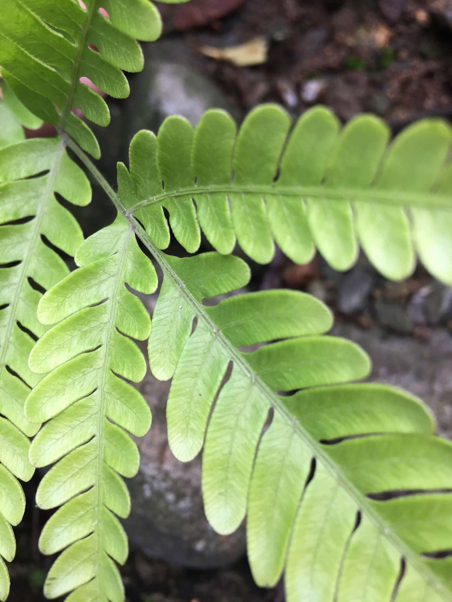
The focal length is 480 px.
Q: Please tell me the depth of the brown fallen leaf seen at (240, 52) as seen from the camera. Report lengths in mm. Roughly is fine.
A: 231mm
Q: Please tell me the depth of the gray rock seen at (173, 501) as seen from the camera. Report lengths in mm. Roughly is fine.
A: 179mm
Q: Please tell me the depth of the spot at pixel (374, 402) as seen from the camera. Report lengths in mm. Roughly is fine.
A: 104mm
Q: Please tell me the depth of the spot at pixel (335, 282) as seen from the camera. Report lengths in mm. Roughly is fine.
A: 236mm
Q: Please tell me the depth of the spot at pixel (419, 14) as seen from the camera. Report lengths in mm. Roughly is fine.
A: 216mm
